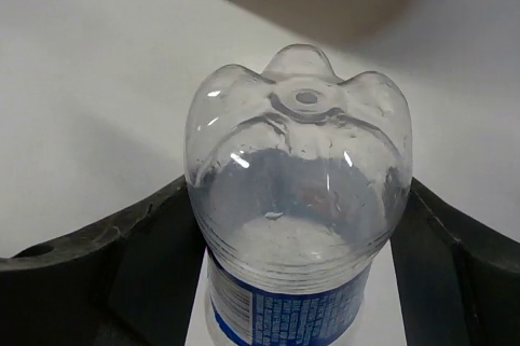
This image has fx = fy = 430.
Give me the range from the camera to the blue-capped bottle at (292,271).
=> around 10.7 cm
